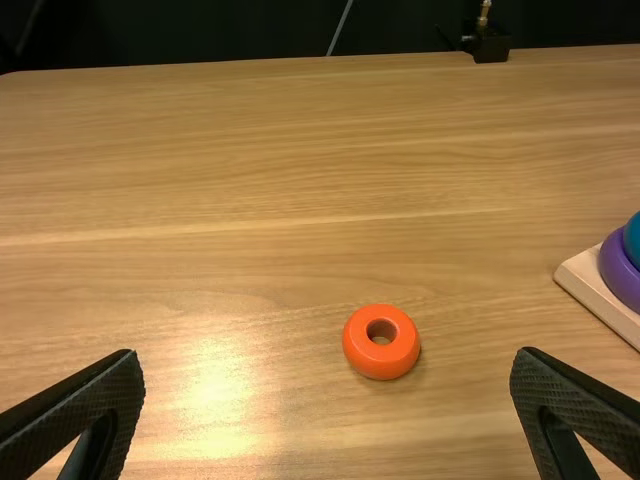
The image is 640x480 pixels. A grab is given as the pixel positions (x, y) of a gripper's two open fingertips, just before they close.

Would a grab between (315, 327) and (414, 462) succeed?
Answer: No

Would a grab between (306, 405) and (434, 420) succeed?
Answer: No

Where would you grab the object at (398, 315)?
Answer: [[324, 338], [437, 361]]

